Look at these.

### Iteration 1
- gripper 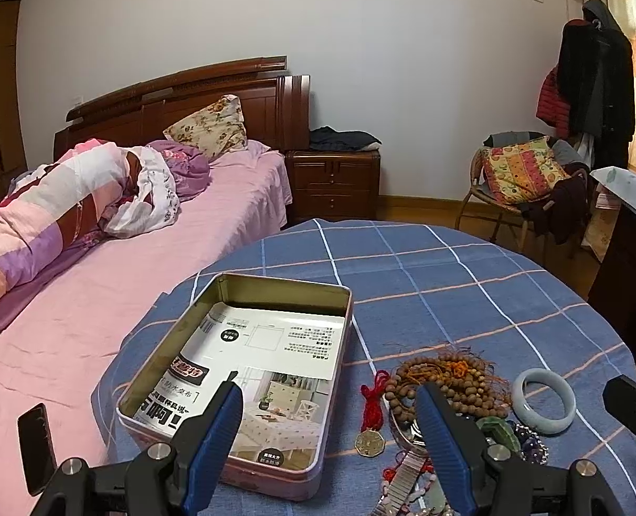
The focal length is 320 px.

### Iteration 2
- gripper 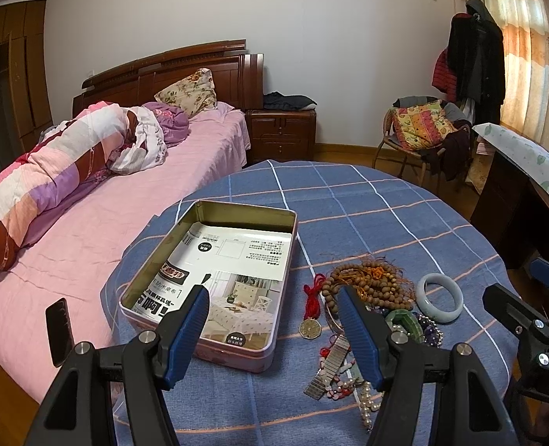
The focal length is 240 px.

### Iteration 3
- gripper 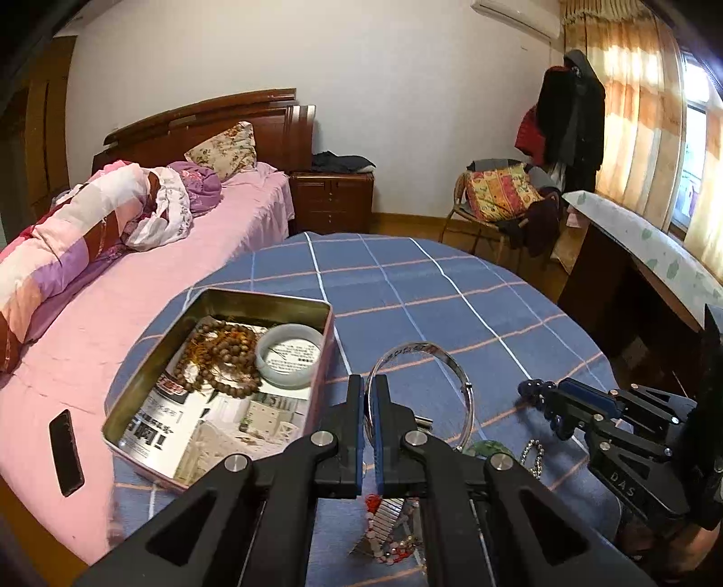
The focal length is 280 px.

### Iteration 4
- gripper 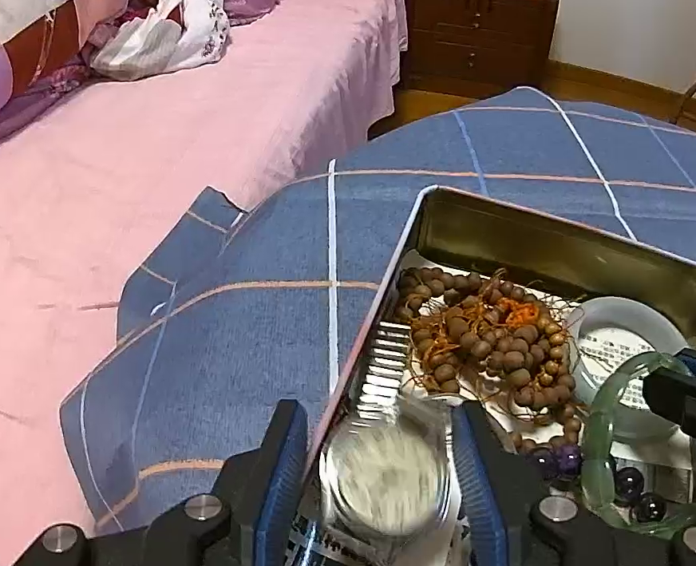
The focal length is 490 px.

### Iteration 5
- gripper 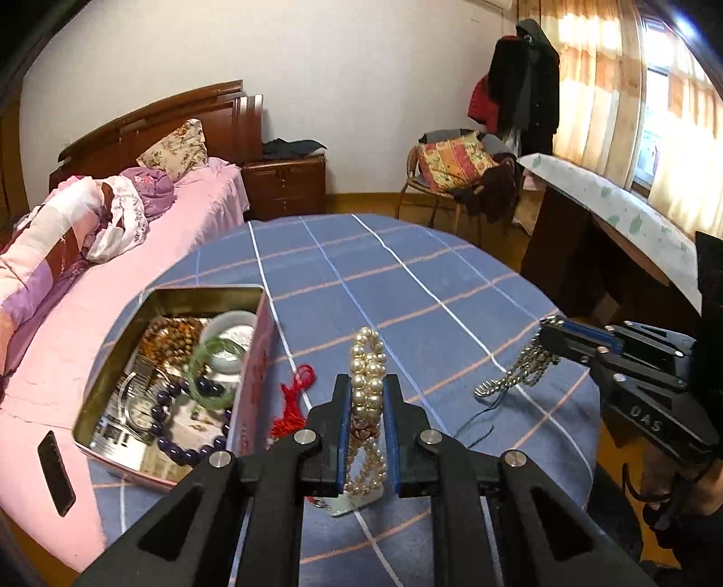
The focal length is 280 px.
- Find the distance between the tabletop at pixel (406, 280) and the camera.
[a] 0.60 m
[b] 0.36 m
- [b]
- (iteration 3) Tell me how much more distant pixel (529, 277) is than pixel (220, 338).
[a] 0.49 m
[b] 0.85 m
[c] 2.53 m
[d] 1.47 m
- [d]
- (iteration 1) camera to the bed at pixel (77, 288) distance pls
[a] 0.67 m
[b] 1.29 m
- [a]
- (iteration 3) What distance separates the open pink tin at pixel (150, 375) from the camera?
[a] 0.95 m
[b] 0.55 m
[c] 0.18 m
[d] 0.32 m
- [c]
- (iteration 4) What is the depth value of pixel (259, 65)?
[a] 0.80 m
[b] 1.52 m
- [a]
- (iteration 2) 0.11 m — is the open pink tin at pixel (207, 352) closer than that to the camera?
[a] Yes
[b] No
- [b]
